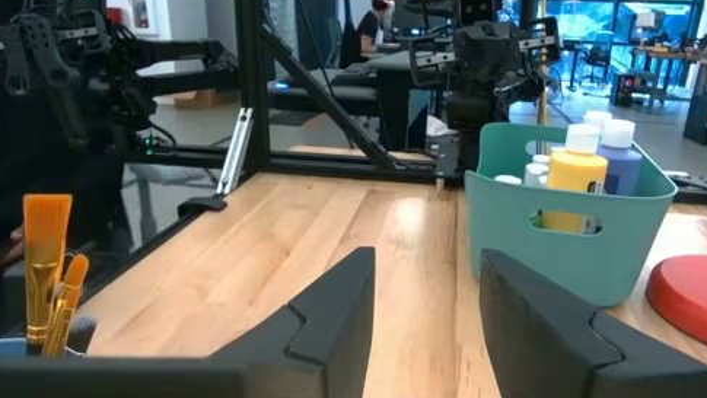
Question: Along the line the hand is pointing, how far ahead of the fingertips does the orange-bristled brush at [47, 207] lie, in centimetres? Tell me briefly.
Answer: Still 6.0 centimetres.

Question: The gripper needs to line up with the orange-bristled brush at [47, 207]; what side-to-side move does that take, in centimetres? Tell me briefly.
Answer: It's 13.5 centimetres left.

